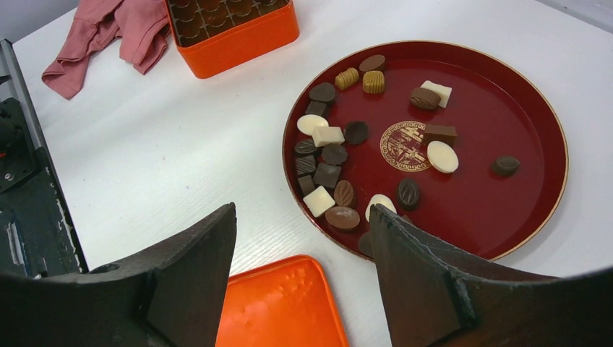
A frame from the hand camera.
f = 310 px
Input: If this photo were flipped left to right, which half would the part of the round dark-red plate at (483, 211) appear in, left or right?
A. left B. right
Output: A. left
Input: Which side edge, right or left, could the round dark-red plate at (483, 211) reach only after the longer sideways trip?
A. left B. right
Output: A. left
